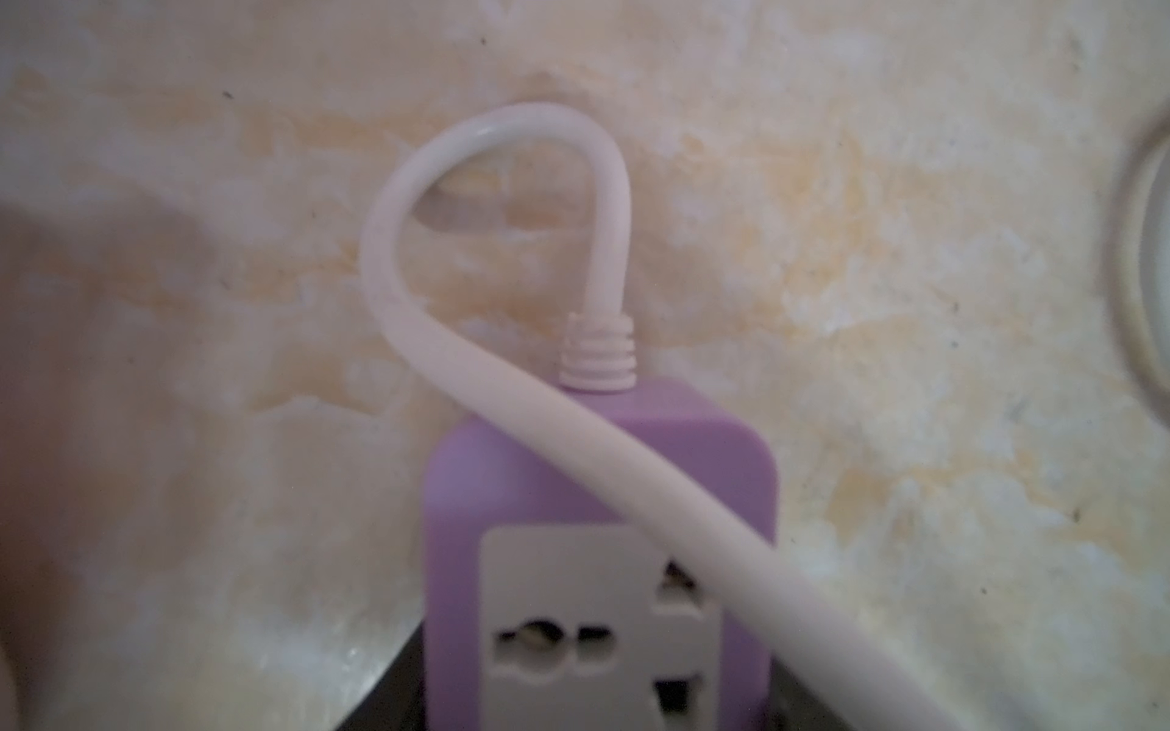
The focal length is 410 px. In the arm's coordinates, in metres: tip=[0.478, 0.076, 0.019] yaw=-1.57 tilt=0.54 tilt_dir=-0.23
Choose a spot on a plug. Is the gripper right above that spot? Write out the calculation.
Plug: at (521, 567)
Where the gripper would land: (591, 593)
Error right in the picture: about -0.015 m
Error up in the picture: about 0.022 m
Picture right, in the arm's axes = (cos(yaw), sin(yaw)) = (cos(-1.57), sin(-1.57)) = (0.001, -1.000)
Picture up, in the arm's axes = (-sin(yaw), cos(yaw)) = (1.000, 0.001)
Move = error right * picture right + error up * picture up = -0.015 * (0.001, -1.000) + 0.022 * (1.000, 0.001) = (0.022, 0.015) m
New position = tip + move = (0.478, 0.076) + (0.022, 0.015) = (0.500, 0.091) m
Length of the move = sqrt(0.022^2 + 0.015^2) = 0.027 m
Lined up (within 0.02 m)? 0.027 >= 0.02, so no
